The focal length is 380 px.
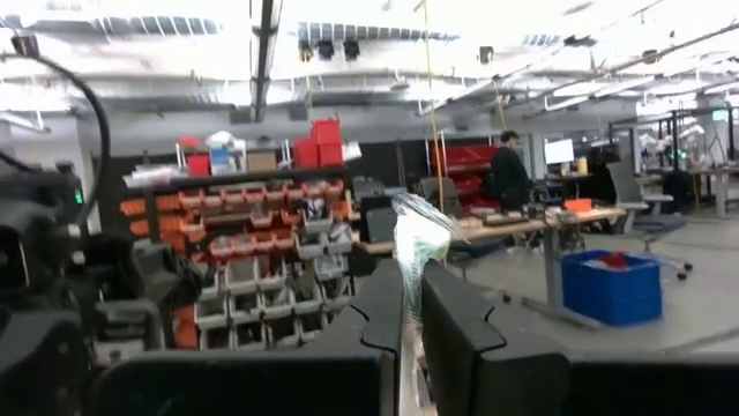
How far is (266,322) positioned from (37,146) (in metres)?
4.164

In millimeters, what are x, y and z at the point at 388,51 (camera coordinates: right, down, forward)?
(209, -1896, 4449)

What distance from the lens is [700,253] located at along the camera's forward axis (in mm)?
3866

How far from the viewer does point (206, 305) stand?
1.855 meters

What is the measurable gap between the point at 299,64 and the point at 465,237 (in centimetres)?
326.1

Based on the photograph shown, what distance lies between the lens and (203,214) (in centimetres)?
188.3

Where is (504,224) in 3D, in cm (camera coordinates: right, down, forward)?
(84.5, 9.2, 236.9)

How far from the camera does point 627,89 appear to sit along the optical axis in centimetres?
501.5

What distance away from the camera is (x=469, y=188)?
4.525 metres

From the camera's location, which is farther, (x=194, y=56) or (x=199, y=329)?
(x=194, y=56)

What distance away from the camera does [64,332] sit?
0.649 feet

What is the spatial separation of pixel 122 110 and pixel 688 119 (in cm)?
713.3

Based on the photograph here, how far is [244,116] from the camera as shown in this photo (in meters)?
4.699

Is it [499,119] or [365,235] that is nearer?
[365,235]

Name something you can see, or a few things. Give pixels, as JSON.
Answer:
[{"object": "green tint", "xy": [418, 236]}]

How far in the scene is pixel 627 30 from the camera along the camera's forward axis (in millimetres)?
4481

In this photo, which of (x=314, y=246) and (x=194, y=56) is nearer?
(x=314, y=246)

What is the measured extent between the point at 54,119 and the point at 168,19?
83.62 inches
